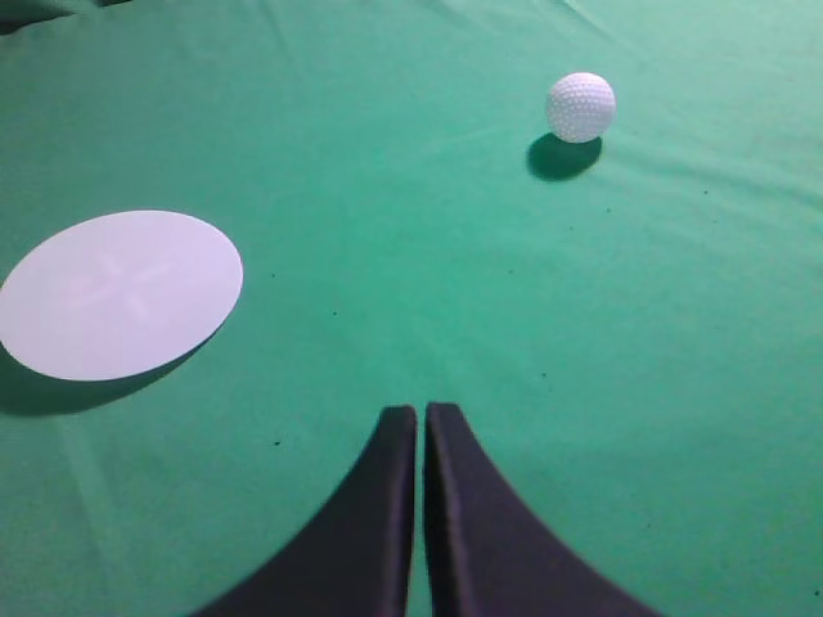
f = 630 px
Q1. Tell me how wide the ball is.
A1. Roughly 0.037 m.

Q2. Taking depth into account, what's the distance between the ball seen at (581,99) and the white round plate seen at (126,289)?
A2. About 0.266 m, straight-line.

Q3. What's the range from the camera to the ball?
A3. 0.357 m from the camera.

